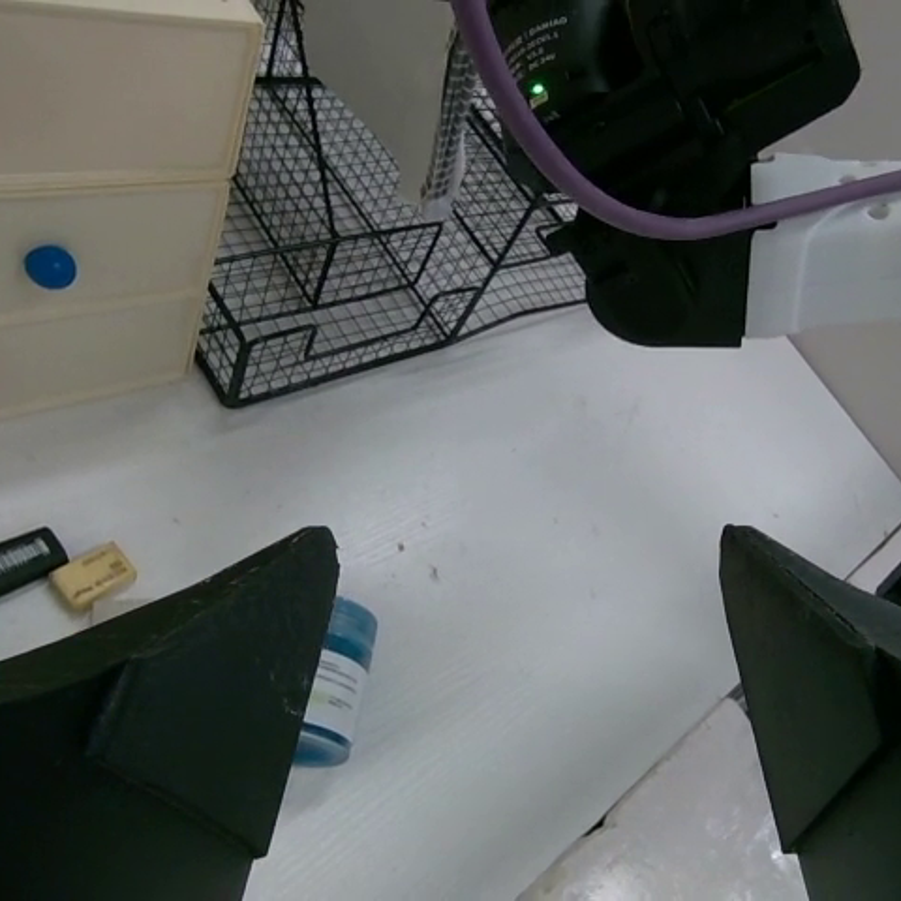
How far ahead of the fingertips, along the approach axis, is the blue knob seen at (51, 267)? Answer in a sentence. The axial distance from the jaws to the blue knob seen at (51, 267) is 19 cm.
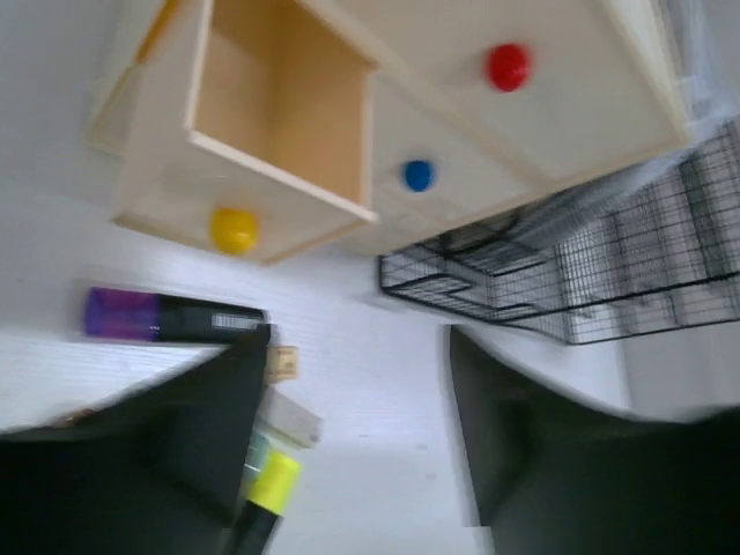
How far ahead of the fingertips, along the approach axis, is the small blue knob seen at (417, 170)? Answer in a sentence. The axial distance from the jaws to the small blue knob seen at (417, 170) is 14 cm.
